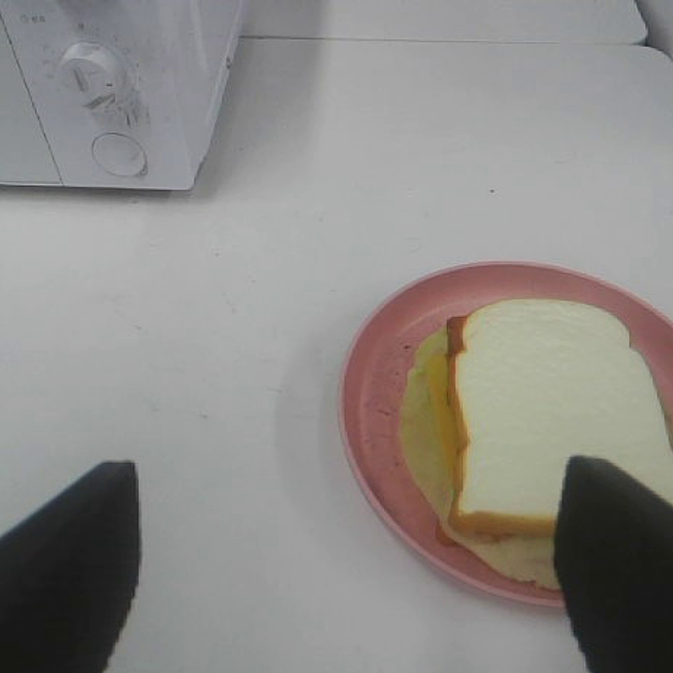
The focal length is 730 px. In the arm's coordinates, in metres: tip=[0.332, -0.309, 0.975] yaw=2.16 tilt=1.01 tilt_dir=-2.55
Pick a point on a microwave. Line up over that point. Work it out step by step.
Microwave: at (67, 94)
Going straight down, the gripper lands: below the picture
Gap right in the picture ~ -0.163 m
Gap up in the picture ~ 0.332 m
Picture right, in the arm's axes = (cos(yaw), sin(yaw)) = (cos(2.16), sin(2.16)) = (-0.556, 0.831)
Picture up, in the arm's axes = (-sin(yaw), cos(yaw)) = (-0.831, -0.556)
Move = gap right * picture right + gap up * picture up = -0.163 * (-0.556, 0.831) + 0.332 * (-0.831, -0.556) = (-0.185, -0.320) m
Target = tip + move = (0.332, -0.309) + (-0.185, -0.320) = (0.147, -0.629) m
Distance to move = sqrt((-0.185)**2 + (-0.320)**2) = 0.370 m
Lined up before moving (within 0.02 m)? 0.370 >= 0.02, so no
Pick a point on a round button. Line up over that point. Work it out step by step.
Round button: at (120, 156)
Going straight down, the gripper lands: below the picture
Gap right in the picture ~ -0.147 m
Gap up in the picture ~ 0.346 m
Picture right, in the arm's axes = (cos(yaw), sin(yaw)) = (cos(2.16), sin(2.16)) = (-0.556, 0.831)
Picture up, in the arm's axes = (-sin(yaw), cos(yaw)) = (-0.831, -0.556)
Move = gap right * picture right + gap up * picture up = -0.147 * (-0.556, 0.831) + 0.346 * (-0.831, -0.556) = (-0.206, -0.315) m
Target = tip + move = (0.332, -0.309) + (-0.206, -0.315) = (0.126, -0.624) m
Distance to move = sqrt((-0.206)**2 + (-0.315)**2) = 0.376 m
Lined up before moving (within 0.02 m)? 0.376 >= 0.02, so no
